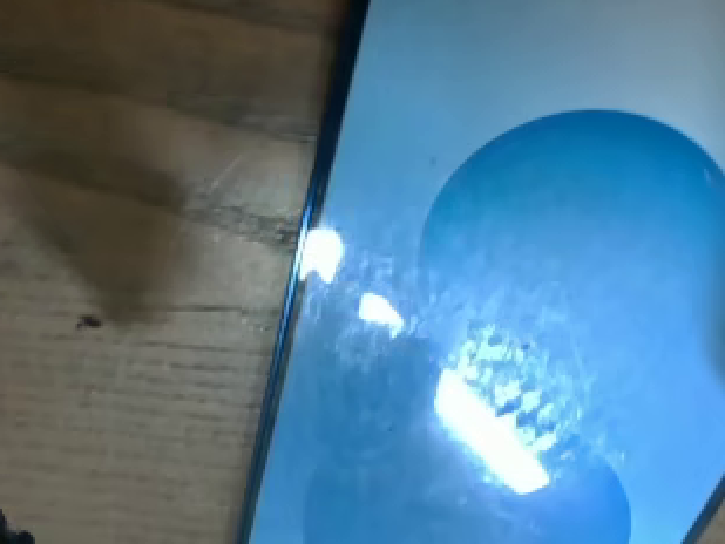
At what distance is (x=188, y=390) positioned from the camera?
0.417ft

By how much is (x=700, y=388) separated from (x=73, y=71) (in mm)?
99

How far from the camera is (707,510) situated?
4.76 inches

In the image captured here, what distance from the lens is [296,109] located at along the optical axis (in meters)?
0.104

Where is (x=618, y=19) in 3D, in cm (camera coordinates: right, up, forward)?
(3.0, 2.9, 8.8)

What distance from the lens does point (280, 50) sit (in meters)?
0.100

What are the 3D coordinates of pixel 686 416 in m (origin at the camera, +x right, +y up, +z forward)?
(0.049, -0.022, 0.113)

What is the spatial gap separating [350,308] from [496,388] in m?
0.025

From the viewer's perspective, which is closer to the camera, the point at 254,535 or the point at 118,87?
the point at 118,87

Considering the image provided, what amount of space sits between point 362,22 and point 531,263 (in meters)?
0.039

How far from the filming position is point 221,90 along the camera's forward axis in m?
0.103

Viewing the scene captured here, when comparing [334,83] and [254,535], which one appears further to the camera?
[254,535]

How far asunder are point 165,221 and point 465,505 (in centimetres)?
6.6

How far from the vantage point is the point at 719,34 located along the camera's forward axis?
8.8 centimetres

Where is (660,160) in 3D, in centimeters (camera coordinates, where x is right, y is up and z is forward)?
(3.8, 1.4, 9.5)

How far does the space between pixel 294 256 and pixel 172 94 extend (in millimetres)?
28

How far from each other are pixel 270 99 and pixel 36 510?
9.1cm

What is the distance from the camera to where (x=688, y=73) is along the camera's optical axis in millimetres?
90

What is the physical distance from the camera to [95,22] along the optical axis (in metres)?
0.101

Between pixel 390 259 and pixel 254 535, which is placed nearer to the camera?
pixel 390 259

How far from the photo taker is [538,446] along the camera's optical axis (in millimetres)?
117
